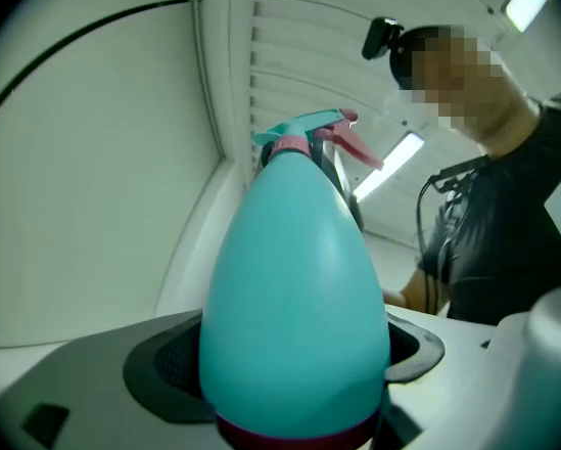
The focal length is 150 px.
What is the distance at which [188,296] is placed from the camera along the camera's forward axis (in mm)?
1725

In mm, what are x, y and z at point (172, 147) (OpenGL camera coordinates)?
(-939, 672, -1121)

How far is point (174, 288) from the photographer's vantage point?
4.730ft

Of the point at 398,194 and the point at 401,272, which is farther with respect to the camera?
the point at 401,272

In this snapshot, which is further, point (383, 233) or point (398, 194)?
point (383, 233)

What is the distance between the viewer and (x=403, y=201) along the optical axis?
2134mm

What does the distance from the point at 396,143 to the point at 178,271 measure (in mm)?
2552

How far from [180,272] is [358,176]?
2605 mm

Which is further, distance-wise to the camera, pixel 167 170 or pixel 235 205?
pixel 235 205

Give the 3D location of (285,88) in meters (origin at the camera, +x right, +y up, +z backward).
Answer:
(0.038, 1.436, -1.327)

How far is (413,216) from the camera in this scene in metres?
2.313

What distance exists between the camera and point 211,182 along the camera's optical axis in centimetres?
190.0

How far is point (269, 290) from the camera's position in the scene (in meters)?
0.065

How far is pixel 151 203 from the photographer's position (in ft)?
3.580

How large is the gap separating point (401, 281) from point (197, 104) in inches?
171.99

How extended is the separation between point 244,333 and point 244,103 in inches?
81.71

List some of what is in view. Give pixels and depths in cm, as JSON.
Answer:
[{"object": "spray bottle", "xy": [293, 316], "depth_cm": 5.9}, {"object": "ceiling strip light", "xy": [398, 156], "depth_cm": 120.0}]

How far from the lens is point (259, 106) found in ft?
5.254
